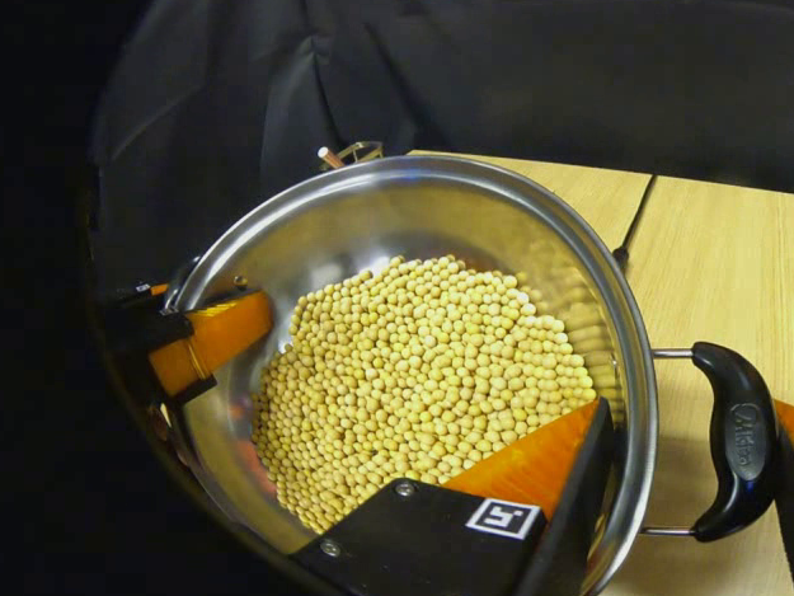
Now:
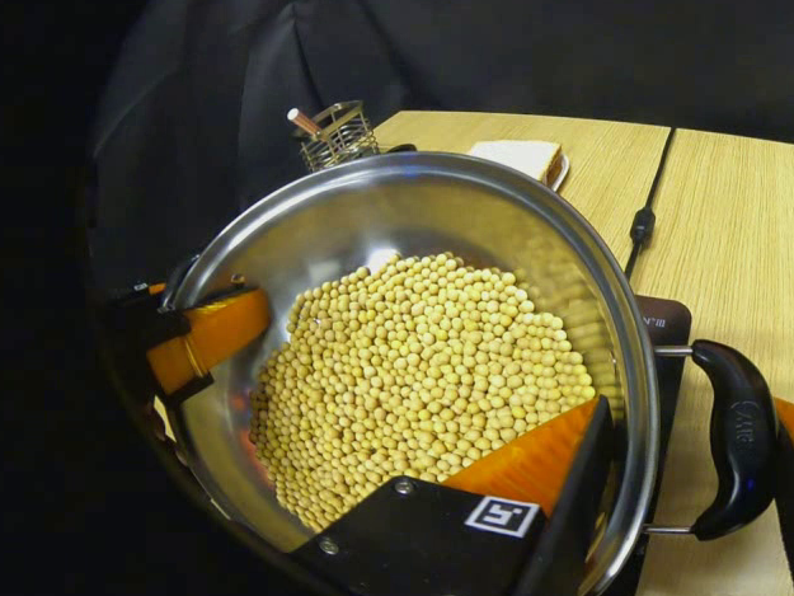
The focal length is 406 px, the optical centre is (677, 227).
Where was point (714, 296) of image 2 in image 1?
[673, 322]
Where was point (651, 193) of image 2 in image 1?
[628, 234]
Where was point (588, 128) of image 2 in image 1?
[580, 175]
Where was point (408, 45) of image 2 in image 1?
[420, 89]
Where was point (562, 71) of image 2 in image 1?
[557, 121]
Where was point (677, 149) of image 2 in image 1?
[655, 194]
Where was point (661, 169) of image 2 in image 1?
[639, 213]
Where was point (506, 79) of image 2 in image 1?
[508, 125]
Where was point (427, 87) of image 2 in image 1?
[437, 128]
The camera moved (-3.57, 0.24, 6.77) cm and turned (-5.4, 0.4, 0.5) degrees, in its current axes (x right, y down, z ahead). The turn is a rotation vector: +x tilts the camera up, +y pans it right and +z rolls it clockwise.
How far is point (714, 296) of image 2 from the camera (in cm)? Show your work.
Same point in image 1: (673, 322)
Lens distortion: too large to triangulate
Depth ≈ 31.3 cm
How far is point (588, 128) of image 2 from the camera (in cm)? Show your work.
Same point in image 1: (580, 175)
Lens distortion: too large to triangulate
Depth ≈ 52.0 cm
